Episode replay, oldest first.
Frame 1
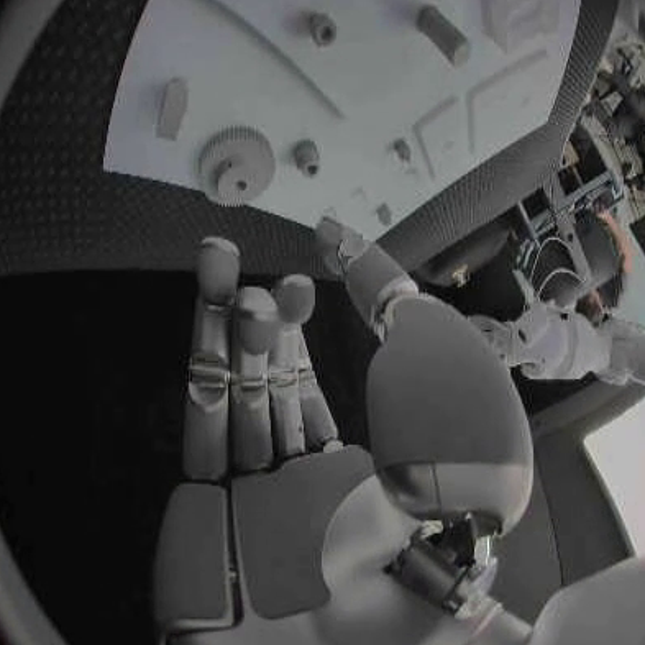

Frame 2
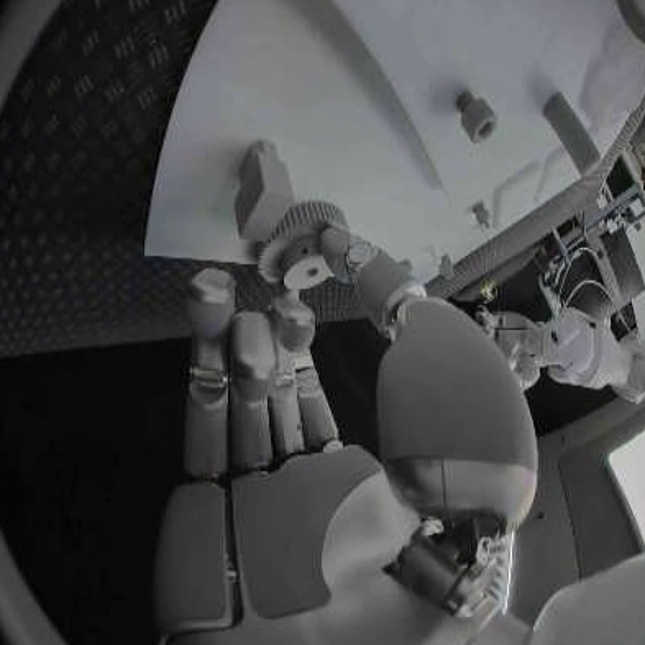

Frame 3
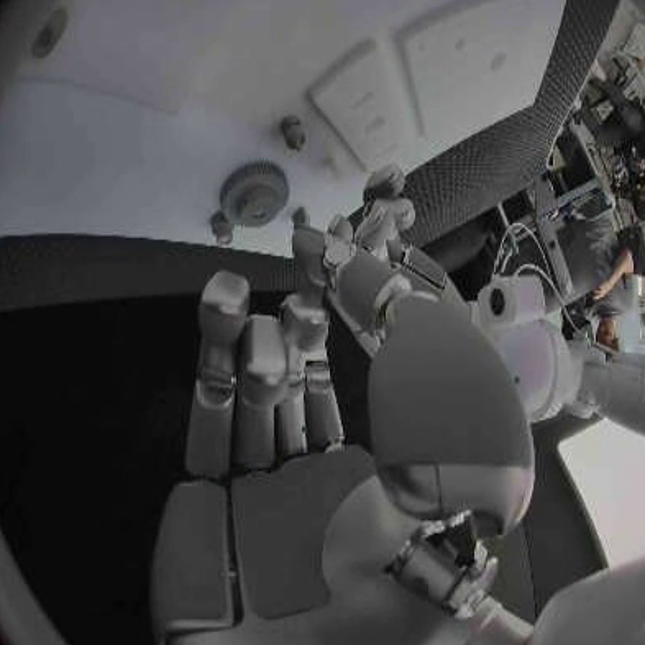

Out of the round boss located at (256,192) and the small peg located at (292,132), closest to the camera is the small peg.
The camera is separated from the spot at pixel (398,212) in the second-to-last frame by 0.147 meters.
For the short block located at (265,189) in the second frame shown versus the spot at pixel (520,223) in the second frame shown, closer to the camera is the short block located at (265,189) in the second frame shown.
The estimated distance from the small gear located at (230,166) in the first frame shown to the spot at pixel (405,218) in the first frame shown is 0.325 meters.
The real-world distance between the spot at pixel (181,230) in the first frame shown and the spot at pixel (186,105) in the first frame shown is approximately 0.133 meters.
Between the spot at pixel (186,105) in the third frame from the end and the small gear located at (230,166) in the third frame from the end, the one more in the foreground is the spot at pixel (186,105) in the third frame from the end.
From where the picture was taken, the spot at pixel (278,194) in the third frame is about 0.176 meters away.
